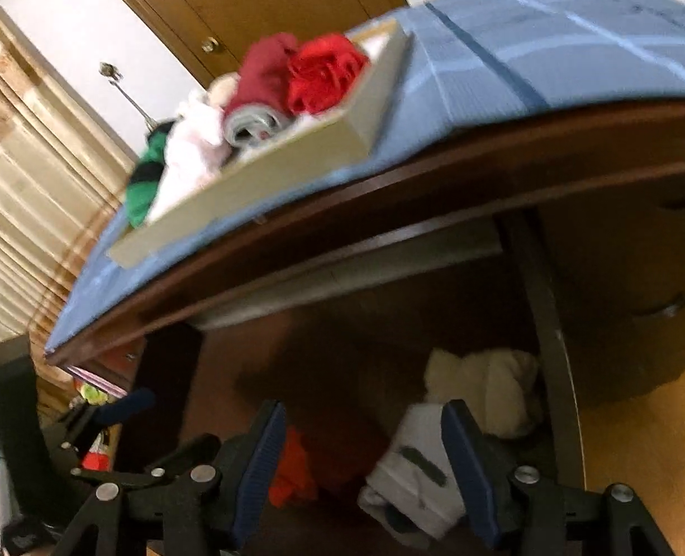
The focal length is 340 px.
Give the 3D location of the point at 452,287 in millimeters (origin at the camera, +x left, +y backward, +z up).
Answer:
(-94, -284, -7)

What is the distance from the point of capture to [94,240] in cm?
135.6

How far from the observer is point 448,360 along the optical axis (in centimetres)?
23.7

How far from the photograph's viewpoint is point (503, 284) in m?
0.256

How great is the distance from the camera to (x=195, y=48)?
3.535 ft

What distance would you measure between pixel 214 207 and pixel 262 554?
28.4cm

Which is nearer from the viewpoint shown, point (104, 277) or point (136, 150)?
point (104, 277)

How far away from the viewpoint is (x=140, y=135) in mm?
1249

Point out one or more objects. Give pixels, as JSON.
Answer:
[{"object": "blue checked tabletop", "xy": [553, 50]}]

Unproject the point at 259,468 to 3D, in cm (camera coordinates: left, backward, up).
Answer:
(2.3, -8.1, -5.1)

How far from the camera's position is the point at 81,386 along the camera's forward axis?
1782 millimetres

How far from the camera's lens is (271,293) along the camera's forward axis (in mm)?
376

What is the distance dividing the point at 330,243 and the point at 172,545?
7.06 inches

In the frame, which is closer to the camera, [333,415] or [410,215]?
[410,215]

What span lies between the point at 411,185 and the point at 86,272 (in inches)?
26.85

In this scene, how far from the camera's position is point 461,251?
0.932ft

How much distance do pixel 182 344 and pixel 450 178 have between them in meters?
0.392

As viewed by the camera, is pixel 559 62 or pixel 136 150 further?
pixel 136 150
